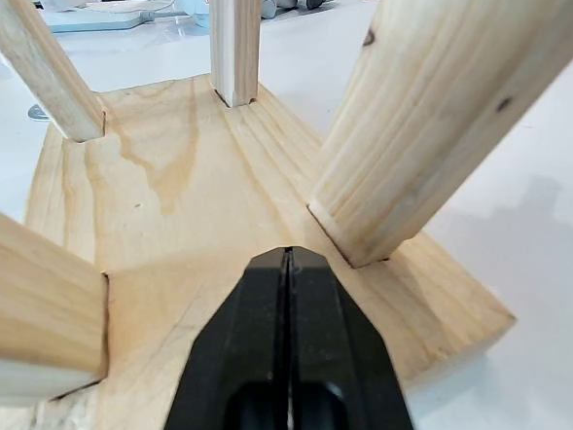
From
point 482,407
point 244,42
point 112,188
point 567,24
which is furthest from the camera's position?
point 244,42

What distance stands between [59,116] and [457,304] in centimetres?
23.0

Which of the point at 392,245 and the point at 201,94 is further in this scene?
the point at 201,94

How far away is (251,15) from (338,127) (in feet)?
0.474

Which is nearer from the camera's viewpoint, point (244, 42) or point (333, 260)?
point (333, 260)

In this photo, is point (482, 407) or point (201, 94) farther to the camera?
point (201, 94)

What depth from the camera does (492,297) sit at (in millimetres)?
98

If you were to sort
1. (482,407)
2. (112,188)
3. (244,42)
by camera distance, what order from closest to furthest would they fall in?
(482,407)
(112,188)
(244,42)

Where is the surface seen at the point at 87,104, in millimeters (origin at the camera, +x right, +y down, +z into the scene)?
(-125, -69, 191)

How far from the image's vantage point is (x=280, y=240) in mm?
123

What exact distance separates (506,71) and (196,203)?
0.405 ft

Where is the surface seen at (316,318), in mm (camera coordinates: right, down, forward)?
(7, 22, 62)

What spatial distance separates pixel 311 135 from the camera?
190mm

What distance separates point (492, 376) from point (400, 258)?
47 mm

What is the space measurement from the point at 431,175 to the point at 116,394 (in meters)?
0.112

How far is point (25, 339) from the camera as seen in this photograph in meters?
0.070

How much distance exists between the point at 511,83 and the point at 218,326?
0.086m

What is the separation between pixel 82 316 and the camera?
89mm

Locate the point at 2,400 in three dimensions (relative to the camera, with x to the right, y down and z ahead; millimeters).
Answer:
(-73, 48, 71)

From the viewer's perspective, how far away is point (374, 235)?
0.103 metres

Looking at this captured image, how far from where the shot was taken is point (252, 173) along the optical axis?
0.531 ft

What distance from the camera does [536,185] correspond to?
168mm

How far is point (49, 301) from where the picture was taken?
81 mm
